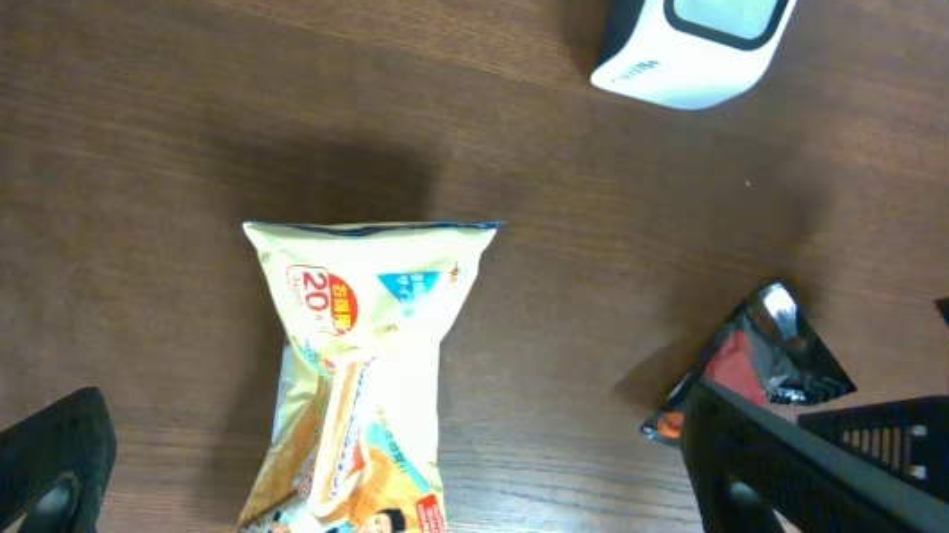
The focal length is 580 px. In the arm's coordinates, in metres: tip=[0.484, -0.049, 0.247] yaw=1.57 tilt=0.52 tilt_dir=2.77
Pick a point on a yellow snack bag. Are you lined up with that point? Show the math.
Yellow snack bag: at (370, 281)
Where the gripper would land: (319, 292)
Offset right in the image ≈ 0.026 m
Offset up in the image ≈ 0.004 m
Image right, in the arm's axes = (cos(yaw), sin(yaw)) = (cos(1.57), sin(1.57)) = (0.001, 1.000)
Image up, in the arm's axes = (-sin(yaw), cos(yaw)) = (-1.000, 0.001)
Move = offset right * image right + offset up * image up = 0.026 * (0.001, 1.000) + 0.004 * (-1.000, 0.001) = (-0.004, 0.026) m
Target = tip + move = (0.484, -0.049) + (-0.004, 0.026) = (0.480, -0.023) m
Distance to move = sqrt((-0.004)^2 + 0.026^2) = 0.026 m
Lined up (within 0.02 m)? 0.026 >= 0.02, so no
